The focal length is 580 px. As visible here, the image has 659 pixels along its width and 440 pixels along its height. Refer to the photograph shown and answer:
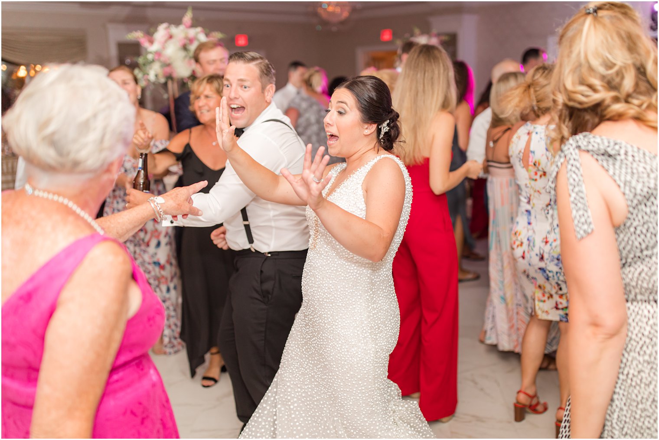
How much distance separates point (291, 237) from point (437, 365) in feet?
3.26

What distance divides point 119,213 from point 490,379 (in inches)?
90.9

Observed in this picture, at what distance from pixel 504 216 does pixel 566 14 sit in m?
5.82

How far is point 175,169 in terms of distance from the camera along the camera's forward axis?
3.23 m

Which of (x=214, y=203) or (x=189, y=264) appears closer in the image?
(x=214, y=203)

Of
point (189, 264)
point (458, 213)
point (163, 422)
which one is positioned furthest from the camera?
point (458, 213)

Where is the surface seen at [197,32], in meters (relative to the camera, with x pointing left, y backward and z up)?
(0.93, -4.12, 1.33)

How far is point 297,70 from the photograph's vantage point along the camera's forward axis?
6.13 meters

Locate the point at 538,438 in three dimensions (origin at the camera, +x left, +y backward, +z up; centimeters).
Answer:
(-93, -258, -97)

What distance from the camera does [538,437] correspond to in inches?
102

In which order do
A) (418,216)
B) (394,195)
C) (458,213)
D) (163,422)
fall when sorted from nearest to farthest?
(163,422), (394,195), (418,216), (458,213)

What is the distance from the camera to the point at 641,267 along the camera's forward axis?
1258 mm

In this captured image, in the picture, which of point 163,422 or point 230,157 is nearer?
point 163,422

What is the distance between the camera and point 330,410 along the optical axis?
202cm

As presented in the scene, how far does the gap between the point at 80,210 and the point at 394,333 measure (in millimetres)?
1232

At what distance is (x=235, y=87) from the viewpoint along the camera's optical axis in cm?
236

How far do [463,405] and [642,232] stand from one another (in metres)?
1.92

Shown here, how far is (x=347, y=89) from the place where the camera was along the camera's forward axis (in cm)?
195

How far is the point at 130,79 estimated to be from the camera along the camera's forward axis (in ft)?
11.5

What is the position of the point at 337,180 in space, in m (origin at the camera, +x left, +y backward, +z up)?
(-0.03, -2.04, 0.14)

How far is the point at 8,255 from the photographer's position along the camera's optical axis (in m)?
1.06

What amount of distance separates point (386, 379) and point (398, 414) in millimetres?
150

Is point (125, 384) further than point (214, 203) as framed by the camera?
No
